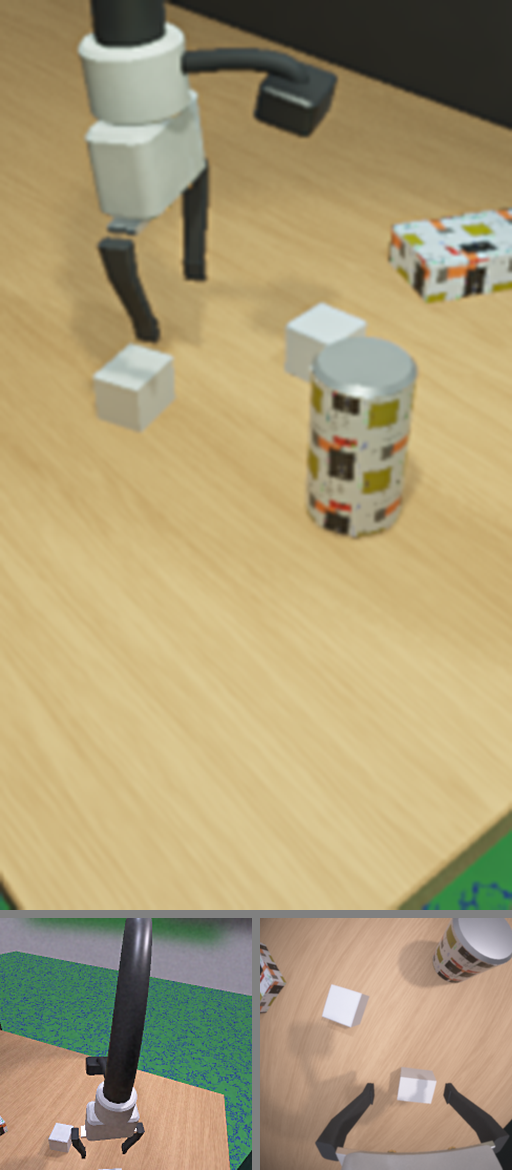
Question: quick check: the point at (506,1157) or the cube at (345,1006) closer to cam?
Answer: the cube at (345,1006)

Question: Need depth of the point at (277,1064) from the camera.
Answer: about 28.8 cm

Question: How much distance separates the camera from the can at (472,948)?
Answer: about 9.5 cm

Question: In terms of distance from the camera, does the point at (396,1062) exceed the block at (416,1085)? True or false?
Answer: true

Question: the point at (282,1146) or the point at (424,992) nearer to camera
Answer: the point at (424,992)

